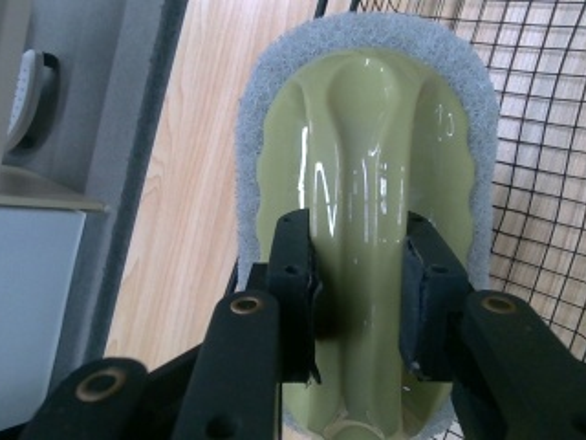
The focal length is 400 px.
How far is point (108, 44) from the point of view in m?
1.422

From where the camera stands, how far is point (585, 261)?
7.89 inches

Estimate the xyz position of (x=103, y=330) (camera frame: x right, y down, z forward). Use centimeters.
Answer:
(-67.1, 39.4, 143.5)

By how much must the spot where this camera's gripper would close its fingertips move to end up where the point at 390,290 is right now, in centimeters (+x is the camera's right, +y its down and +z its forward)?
(0.7, 0.8, -2.6)

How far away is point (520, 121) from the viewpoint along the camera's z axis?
219 mm

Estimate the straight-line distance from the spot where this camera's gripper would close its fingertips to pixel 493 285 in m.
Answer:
0.152

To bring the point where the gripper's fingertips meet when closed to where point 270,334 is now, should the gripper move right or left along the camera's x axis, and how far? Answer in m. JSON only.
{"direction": "left", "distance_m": 0.018}

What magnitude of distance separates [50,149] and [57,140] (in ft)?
0.190

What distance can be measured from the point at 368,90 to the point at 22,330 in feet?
5.087

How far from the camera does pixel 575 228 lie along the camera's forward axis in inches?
7.96

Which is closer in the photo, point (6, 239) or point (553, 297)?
point (553, 297)

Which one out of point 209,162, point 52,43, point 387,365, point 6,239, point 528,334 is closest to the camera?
point 528,334

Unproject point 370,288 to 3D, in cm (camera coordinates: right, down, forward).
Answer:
(1.7, 1.5, 8.6)

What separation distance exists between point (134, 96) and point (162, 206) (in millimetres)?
1118

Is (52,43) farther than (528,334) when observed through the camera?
Yes

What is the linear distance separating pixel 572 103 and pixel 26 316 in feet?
4.991

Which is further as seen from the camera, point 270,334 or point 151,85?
point 151,85

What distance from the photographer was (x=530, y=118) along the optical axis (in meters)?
0.217

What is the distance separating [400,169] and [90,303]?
5.066 feet

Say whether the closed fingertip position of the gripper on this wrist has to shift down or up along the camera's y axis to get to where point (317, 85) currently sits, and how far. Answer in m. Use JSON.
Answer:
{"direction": "up", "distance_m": 0.038}

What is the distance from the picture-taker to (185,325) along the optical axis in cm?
35.3

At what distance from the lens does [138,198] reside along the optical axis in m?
1.314

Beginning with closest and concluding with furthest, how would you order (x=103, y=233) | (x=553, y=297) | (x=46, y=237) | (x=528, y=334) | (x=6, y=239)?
(x=528, y=334) < (x=553, y=297) < (x=6, y=239) < (x=46, y=237) < (x=103, y=233)

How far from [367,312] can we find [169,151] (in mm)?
324

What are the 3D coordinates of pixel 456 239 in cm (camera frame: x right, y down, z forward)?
(4.3, 0.5, 10.3)

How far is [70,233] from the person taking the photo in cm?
132.2

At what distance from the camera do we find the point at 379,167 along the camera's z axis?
0.085 meters
